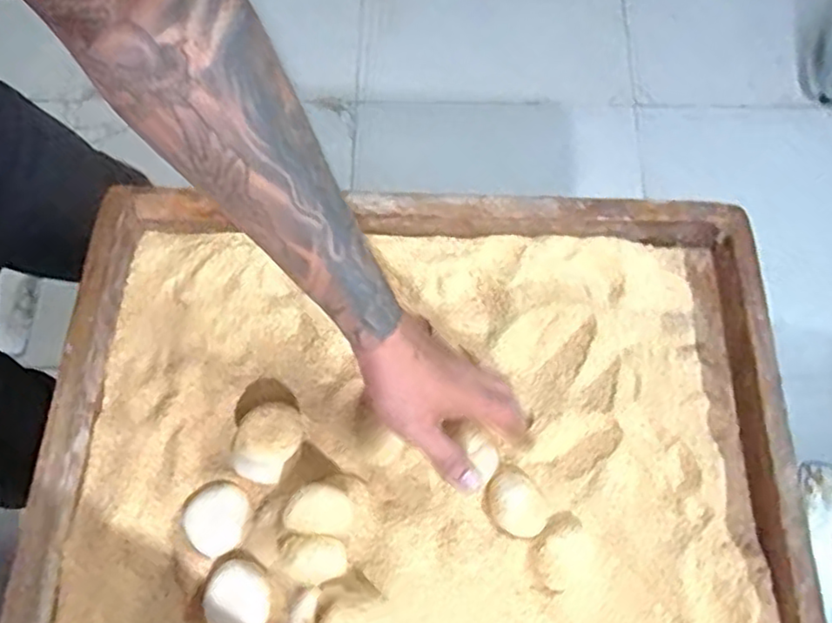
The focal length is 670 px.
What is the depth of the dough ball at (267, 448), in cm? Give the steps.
Edges: (268, 402), (268, 485)
True size ≈ 6.8 cm
Apparent size = 485 − 402 = 83 px
Distance = focal length × true size ÷ apparent size = 670 × 6.8 ÷ 83 = 54.9 cm
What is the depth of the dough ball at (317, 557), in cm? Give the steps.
Edges: (277, 560), (348, 560)
True size ≈ 5.1 cm
Apparent size = 348 − 277 = 71 px
Distance = focal length × true size ÷ apparent size = 670 × 5.1 ÷ 71 = 48.1 cm
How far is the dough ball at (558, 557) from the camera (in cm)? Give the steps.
Edges: (562, 511), (561, 592)
True size ≈ 6.3 cm
Apparent size = √((562 − 561)² + (592 − 511)²) = 81 px
Distance = focal length × true size ÷ apparent size = 670 × 6.3 ÷ 81 = 52.1 cm
